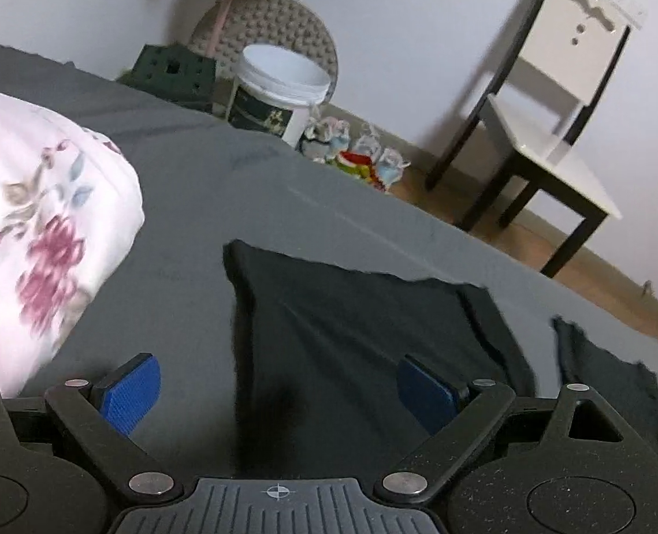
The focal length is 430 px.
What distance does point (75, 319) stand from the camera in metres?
0.162

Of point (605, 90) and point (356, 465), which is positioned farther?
point (605, 90)

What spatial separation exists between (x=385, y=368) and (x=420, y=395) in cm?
10.7

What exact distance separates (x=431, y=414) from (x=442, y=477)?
48 millimetres

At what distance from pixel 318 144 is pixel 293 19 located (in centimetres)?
42.8

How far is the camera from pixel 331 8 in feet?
3.851

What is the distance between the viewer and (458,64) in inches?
49.06

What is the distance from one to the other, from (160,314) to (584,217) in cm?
114.9

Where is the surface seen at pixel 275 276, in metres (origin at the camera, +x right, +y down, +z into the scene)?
(-0.029, 0.005, 0.237)

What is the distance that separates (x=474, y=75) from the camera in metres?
1.264

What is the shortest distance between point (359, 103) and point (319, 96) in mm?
400

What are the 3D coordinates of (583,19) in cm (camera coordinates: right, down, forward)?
(80.9, -74.1, 101.0)

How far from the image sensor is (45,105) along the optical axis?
0.244m

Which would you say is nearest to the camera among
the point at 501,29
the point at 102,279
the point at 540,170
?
the point at 102,279

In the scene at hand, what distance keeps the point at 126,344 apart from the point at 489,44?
1.388 m

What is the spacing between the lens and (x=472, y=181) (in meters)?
1.496

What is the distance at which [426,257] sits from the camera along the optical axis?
312 millimetres

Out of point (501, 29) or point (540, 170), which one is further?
point (501, 29)

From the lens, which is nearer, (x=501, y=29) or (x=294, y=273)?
(x=294, y=273)

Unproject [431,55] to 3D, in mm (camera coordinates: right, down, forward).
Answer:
(340, -664, 1244)

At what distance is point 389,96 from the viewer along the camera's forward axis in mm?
1357

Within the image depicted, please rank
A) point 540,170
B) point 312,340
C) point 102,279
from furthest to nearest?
point 540,170 > point 312,340 > point 102,279

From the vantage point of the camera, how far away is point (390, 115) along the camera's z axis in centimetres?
140.3
